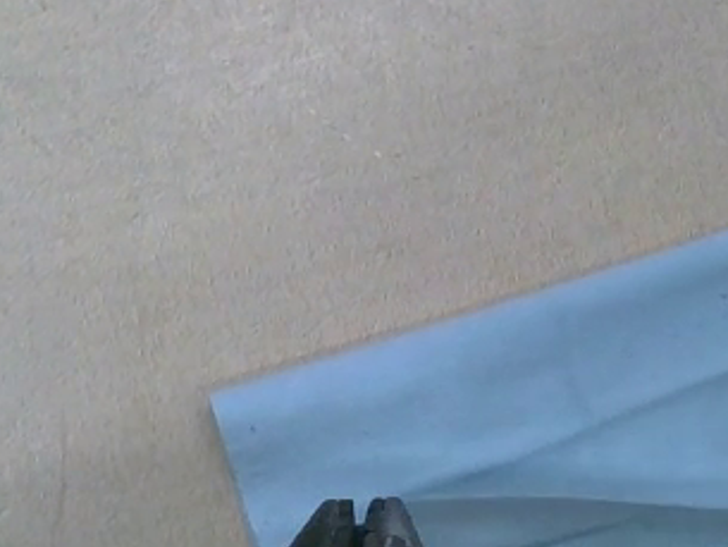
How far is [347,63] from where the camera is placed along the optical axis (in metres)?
0.186

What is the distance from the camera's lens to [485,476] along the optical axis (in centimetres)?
17.3

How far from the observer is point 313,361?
173 mm

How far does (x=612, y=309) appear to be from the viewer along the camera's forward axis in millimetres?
182

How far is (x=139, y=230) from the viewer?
0.175 meters

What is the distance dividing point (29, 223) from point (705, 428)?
0.135 m

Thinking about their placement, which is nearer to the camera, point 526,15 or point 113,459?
point 113,459

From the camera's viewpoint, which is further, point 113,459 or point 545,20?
point 545,20

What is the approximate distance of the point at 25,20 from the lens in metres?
0.180

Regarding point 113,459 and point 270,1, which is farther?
point 270,1

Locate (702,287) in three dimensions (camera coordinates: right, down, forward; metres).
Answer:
(0.069, 0.003, 0.185)

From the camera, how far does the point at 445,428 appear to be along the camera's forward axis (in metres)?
0.174

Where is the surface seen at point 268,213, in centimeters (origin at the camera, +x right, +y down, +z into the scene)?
(-1.8, -1.1, 17.8)

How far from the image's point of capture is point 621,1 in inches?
7.73

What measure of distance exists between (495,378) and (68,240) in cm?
8.3

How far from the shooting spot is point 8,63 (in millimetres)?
178

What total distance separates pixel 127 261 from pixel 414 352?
0.182 feet

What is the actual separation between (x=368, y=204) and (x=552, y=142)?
4.0cm

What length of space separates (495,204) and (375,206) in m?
0.024

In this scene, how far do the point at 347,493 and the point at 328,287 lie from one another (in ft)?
0.127

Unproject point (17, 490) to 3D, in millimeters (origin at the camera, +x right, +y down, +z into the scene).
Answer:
(-61, 38, 163)
